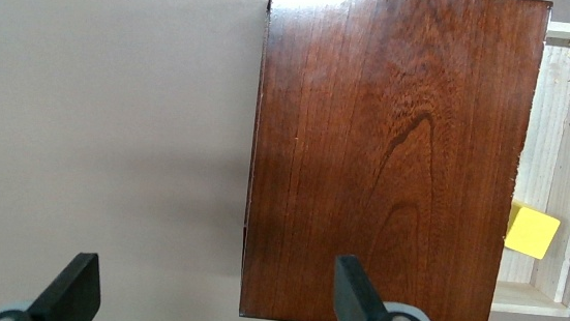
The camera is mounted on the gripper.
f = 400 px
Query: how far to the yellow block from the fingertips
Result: About 427 mm.
